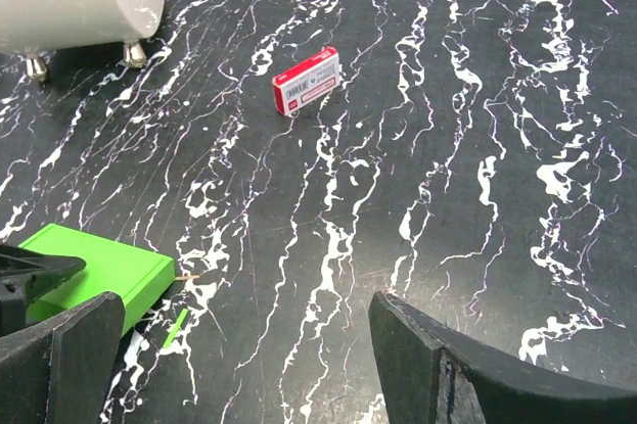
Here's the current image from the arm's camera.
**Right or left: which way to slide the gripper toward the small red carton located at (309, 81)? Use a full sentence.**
To center on the small red carton located at (309, 81), the arm must translate right.

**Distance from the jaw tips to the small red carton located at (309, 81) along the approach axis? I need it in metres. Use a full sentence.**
Projected onto the approach axis, the distance from the fingertips to the small red carton located at (309, 81) comes to 0.321 meters.

